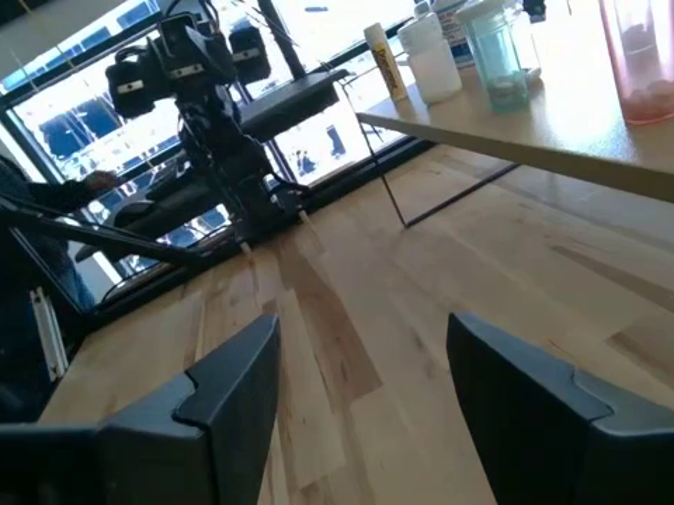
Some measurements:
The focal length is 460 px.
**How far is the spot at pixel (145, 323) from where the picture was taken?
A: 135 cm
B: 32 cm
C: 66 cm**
C

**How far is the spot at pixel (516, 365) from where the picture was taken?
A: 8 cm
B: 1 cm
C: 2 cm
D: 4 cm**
A

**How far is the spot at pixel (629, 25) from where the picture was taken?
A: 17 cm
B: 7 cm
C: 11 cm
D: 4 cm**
A

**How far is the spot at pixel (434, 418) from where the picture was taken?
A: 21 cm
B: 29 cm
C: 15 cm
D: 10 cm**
B

